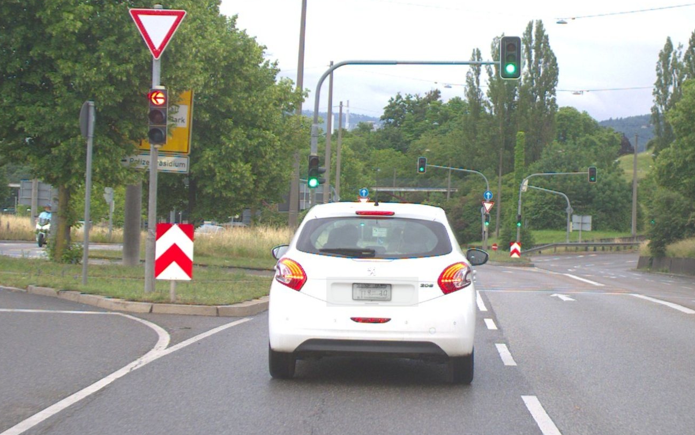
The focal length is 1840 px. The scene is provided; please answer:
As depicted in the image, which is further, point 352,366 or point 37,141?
point 37,141

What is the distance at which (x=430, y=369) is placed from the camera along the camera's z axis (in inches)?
570

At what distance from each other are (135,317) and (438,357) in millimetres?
9625

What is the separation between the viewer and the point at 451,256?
13992mm

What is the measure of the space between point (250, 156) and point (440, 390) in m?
40.3

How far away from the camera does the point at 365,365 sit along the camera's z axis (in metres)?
14.6

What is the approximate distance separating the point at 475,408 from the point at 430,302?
89 centimetres

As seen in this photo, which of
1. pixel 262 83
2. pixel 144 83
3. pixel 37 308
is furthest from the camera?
pixel 262 83

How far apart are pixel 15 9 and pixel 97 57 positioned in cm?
193

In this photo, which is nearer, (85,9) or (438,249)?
(438,249)

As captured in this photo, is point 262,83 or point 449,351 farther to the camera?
point 262,83

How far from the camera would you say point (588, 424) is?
12592 mm

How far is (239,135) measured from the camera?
55089mm

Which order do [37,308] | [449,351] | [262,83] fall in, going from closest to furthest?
[449,351] < [37,308] < [262,83]

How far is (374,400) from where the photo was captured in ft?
45.8

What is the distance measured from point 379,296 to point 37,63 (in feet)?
82.5

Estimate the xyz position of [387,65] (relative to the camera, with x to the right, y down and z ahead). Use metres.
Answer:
(1.00, -3.78, 46.05)

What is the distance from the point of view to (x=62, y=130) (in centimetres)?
3741

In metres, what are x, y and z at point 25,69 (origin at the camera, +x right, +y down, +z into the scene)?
(-6.64, -3.03, 37.87)

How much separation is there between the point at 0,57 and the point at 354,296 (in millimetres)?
25081

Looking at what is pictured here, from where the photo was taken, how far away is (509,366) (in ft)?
56.9

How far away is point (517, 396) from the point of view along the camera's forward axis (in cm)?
1441

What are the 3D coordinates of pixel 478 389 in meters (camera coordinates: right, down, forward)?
(1.02, 1.33, 14.27)
